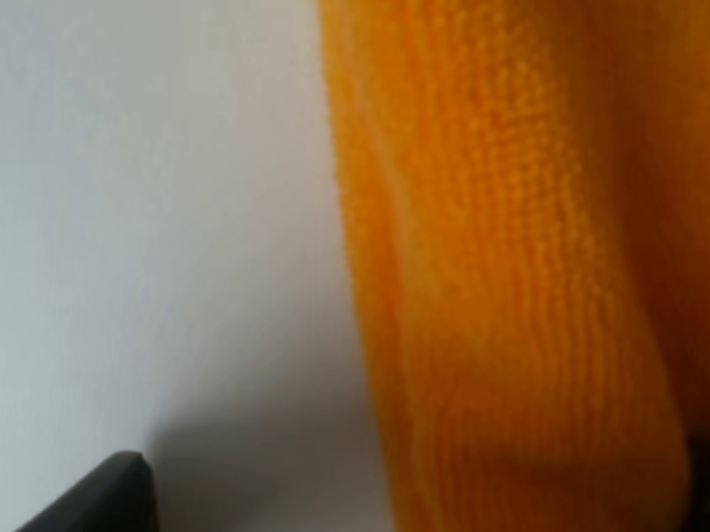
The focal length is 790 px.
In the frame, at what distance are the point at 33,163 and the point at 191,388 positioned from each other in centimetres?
4.1

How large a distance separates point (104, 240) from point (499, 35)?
6.6cm

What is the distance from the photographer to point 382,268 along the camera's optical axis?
0.358 ft

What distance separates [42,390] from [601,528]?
84mm

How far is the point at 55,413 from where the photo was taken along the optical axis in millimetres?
123

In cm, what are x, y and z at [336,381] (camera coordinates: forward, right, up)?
(12.3, -0.3, -1.8)

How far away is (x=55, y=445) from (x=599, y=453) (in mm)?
82

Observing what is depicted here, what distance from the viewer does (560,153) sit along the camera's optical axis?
0.089 metres

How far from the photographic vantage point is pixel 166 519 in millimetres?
125

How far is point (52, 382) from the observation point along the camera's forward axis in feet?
0.403

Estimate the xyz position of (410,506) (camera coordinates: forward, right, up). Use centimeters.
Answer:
(11.3, 0.8, -3.5)

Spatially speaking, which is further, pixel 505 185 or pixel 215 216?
pixel 215 216

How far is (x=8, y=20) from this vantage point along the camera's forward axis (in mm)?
116

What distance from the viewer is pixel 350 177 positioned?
11.1cm

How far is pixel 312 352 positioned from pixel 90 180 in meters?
0.042

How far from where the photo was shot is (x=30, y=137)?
118 millimetres

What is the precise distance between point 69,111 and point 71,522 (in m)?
0.060

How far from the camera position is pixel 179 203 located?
120 mm

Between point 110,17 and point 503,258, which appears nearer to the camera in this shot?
point 503,258

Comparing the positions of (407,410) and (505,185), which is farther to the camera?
(407,410)

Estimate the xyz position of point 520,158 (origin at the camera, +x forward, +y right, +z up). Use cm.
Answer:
(8.9, 1.9, 1.2)
